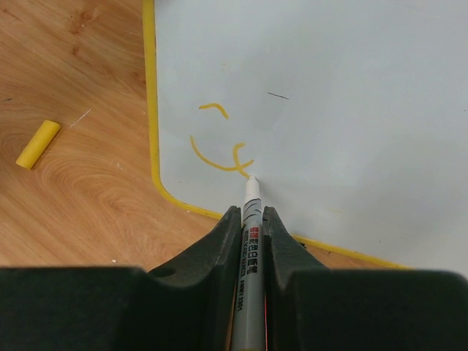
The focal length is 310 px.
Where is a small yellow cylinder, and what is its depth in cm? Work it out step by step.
Position in the image: (39, 142)
Edges: (22, 166), (53, 122)
Apparent size = √((53 - 22)² + (166 - 122)²) = 54 px
True size ≈ 4.1 cm
Distance from the camera = focal length · true size / apparent size = 310 · 4.1 / 54 = 23.5 cm
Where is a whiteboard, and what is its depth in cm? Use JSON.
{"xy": [397, 102], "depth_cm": 14.9}
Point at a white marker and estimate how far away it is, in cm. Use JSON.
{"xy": [248, 325], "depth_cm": 8.4}
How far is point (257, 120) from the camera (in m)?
0.170
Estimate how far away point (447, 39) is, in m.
0.129
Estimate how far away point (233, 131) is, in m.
0.178
